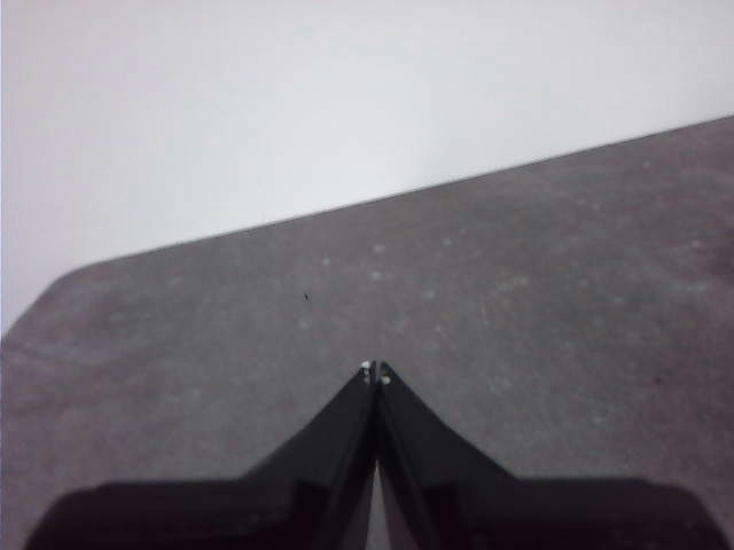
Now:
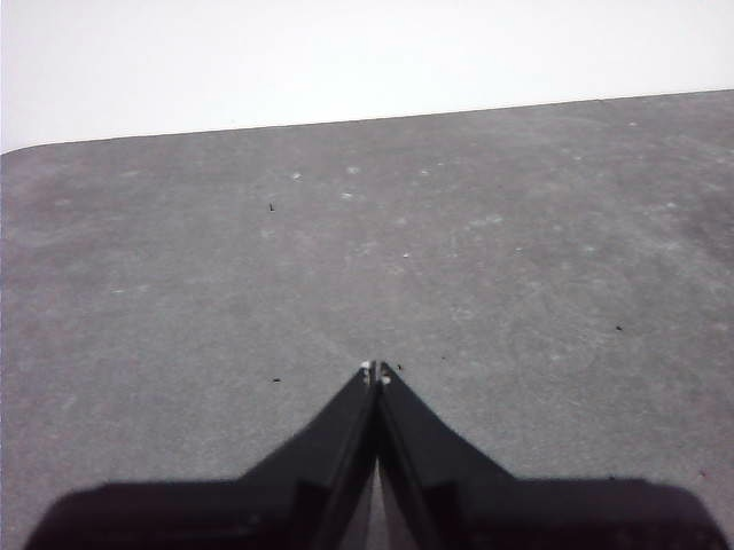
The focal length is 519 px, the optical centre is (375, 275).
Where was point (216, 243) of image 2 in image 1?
[258, 339]
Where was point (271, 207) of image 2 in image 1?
[306, 297]
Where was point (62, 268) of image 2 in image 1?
[122, 382]
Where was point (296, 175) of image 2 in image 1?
[326, 262]
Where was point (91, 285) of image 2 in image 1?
[149, 396]
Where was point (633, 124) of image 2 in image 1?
[647, 164]
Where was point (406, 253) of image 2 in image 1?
[439, 327]
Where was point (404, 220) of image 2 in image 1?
[433, 293]
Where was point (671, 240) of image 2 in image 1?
[701, 280]
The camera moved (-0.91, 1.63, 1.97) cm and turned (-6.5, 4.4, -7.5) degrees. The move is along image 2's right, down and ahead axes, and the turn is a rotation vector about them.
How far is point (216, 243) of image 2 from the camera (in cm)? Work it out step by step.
Match in image 1: (258, 339)
Lens distortion: small
With the camera's turn undone = (258, 339) rotated by (6.5, -4.4, 7.5) degrees = (213, 262)
Shift in y = 262 − 243 = 19 px
Pixels from centre = 262 − 275 = -13 px
Depth = (focal length × move down − pixels from centre × move ahead) ÷ shift = (519 × 1.63 − (-13) × 1.97) ÷ 19 = (845.97 − (-25.61)) ÷ 19 = 871.58 ÷ 19 = 45.9 cm
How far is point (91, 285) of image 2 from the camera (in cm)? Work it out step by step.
Match in image 1: (149, 396)
Lens distortion: small
With the camera's turn undone = (149, 396) rotated by (6.5, -4.4, 7.5) degrees = (94, 305)
Shift in y = 305 − 285 = 20 px
Pixels from centre = 305 − 275 = 30 px
Depth = (focal length × move down − pixels from centre × move ahead) ÷ shift = (519 × 1.63 − 30 × 1.97) ÷ 20 = (845.97 − 59.1) ÷ 20 = 786.87 ÷ 20 = 39.3 cm
